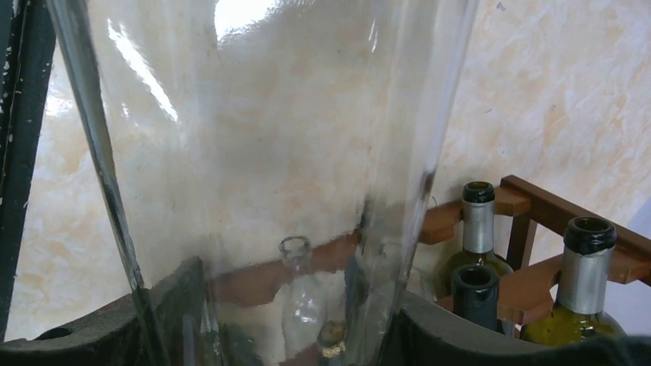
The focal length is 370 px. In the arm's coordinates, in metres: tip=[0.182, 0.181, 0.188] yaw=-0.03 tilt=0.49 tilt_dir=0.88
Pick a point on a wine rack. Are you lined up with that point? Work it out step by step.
Wine rack: at (533, 206)
Spot straight below the gripper: (211, 135)
Gap right in the image ≈ 0.308 m
Gap up in the image ≈ -0.083 m
Image right, in the arm's axes = (cos(yaw), sin(yaw)) = (cos(-0.03), sin(-0.03)) = (1.000, -0.030)
Image up, in the arm's axes = (-sin(yaw), cos(yaw)) = (0.030, 1.000)
Move = gap right × image right + gap up × image up = 0.308 × (1.000, -0.030) + (-0.083) × (0.030, 1.000) = (0.306, -0.092) m
Target = tip + move = (0.182, 0.181) + (0.306, -0.092) = (0.488, 0.089) m
Distance to move = √(0.306² + (-0.092)²) = 0.320 m
Lined up (within 0.02 m)? 0.320 ≥ 0.02, so no
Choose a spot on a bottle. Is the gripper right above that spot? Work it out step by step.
Bottle: at (474, 279)
Spot straight below the gripper: (211, 135)
Gap right in the image ≈ 0.155 m
Gap up in the image ≈ -0.075 m
Image right, in the arm's axes = (cos(yaw), sin(yaw)) = (cos(-0.03), sin(-0.03)) = (1.000, -0.030)
Image up, in the arm's axes = (-sin(yaw), cos(yaw)) = (0.030, 1.000)
Move = gap right × image right + gap up × image up = 0.155 × (1.000, -0.030) + (-0.075) × (0.030, 1.000) = (0.153, -0.080) m
Target = tip + move = (0.182, 0.181) + (0.153, -0.080) = (0.335, 0.101) m
Distance to move = √(0.153² + (-0.080)²) = 0.173 m
Lined up (within 0.02 m)? 0.173 ≥ 0.02, so no
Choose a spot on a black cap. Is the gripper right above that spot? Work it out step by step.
Black cap: at (591, 236)
Spot straight below the gripper: (211, 135)
Gap right in the image ≈ 0.237 m
Gap up in the image ≈ -0.048 m
Image right, in the arm's axes = (cos(yaw), sin(yaw)) = (cos(-0.03), sin(-0.03)) = (1.000, -0.030)
Image up, in the arm's axes = (-sin(yaw), cos(yaw)) = (0.030, 1.000)
Move = gap right × image right + gap up × image up = 0.237 × (1.000, -0.030) + (-0.048) × (0.030, 1.000) = (0.236, -0.055) m
Target = tip + move = (0.182, 0.181) + (0.236, -0.055) = (0.418, 0.126) m
Distance to move = √(0.236² + (-0.055)²) = 0.242 m
Lined up (within 0.02 m)? 0.242 ≥ 0.02, so no
